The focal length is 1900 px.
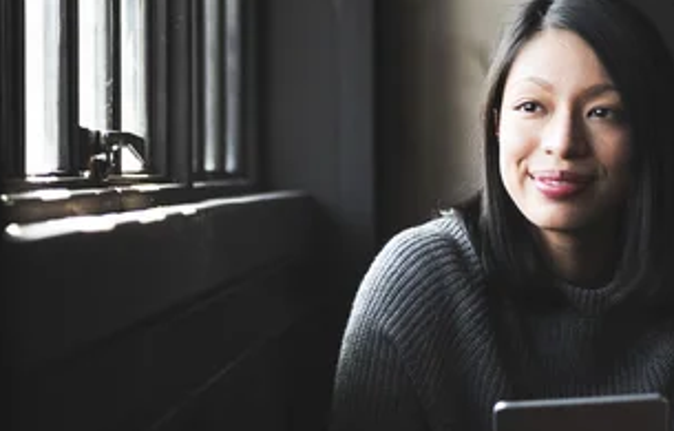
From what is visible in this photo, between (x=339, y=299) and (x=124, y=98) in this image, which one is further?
(x=339, y=299)

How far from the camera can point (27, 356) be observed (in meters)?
1.31

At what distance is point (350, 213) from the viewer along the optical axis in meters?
4.17

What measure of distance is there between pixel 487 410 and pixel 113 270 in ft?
2.54

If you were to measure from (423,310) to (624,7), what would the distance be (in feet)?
1.59

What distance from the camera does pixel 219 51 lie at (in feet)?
12.3

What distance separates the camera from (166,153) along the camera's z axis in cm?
288

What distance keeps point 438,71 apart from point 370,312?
1.97m

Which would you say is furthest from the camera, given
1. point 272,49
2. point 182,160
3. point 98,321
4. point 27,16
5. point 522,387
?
point 272,49

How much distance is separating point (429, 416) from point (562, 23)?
1.76ft

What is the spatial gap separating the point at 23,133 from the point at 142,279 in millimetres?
187

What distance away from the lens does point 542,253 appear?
237cm

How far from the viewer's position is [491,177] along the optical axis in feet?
7.77

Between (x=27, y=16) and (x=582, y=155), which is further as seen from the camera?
(x=582, y=155)

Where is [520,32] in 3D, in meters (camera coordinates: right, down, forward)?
(0.24, -0.24, 2.44)

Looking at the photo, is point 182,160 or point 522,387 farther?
point 182,160

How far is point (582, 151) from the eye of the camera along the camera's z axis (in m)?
2.32

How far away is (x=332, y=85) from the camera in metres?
4.17

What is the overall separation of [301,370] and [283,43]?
80cm

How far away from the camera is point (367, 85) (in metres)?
4.16

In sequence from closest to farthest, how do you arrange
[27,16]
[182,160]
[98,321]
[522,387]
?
1. [98,321]
2. [27,16]
3. [522,387]
4. [182,160]

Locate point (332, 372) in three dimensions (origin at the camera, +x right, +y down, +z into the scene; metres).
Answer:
(-0.01, 0.33, 4.00)

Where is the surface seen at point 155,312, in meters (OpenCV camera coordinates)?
(-0.18, 0.10, 1.88)
